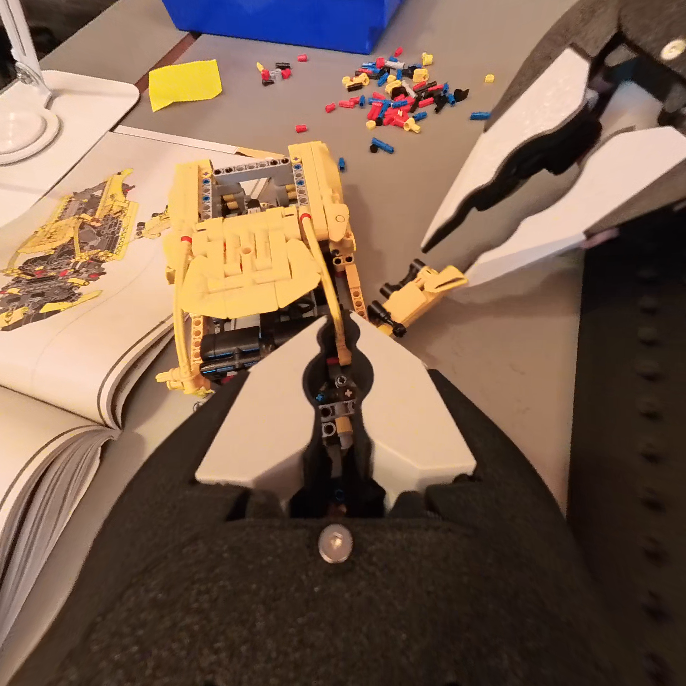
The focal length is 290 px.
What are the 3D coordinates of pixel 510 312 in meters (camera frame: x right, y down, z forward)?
(0.116, -0.021, 0.199)

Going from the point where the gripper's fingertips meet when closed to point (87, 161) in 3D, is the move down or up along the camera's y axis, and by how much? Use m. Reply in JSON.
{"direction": "up", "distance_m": 0.164}

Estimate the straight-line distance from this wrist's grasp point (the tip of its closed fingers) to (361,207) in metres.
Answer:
0.135

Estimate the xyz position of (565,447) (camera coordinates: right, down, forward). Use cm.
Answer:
(12.8, 6.0, 16.5)

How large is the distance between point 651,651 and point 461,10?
0.580m

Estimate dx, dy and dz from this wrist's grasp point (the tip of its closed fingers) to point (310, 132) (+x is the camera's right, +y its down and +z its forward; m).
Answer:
(-0.032, -0.192, 0.129)

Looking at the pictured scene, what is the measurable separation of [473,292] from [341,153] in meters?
0.182

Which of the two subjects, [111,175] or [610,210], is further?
[111,175]

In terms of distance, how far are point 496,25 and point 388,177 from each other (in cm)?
27.5

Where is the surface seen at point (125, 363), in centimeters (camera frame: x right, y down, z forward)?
(-12.9, 1.2, 17.1)

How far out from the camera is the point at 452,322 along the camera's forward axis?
198 mm

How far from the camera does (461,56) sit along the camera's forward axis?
0.315m

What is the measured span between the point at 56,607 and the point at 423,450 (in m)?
0.217

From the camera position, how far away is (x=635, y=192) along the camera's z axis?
0.117 metres

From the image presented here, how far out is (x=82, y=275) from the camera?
0.713 feet

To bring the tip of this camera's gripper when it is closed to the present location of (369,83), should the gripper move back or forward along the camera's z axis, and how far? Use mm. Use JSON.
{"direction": "forward", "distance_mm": 154}

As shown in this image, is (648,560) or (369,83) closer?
(648,560)

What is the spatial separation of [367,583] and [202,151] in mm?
354

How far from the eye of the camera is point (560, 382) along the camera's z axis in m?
0.179

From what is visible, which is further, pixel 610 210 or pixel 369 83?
pixel 369 83

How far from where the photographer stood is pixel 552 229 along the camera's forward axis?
13.5cm

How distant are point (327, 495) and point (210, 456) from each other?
109 mm

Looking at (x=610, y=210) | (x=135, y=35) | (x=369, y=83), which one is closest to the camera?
(x=610, y=210)

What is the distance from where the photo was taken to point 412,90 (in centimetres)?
29.3

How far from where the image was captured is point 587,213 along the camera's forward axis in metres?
0.127

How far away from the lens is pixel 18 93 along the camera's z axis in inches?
12.83

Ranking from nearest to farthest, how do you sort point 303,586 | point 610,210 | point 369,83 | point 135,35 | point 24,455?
point 303,586
point 610,210
point 24,455
point 369,83
point 135,35
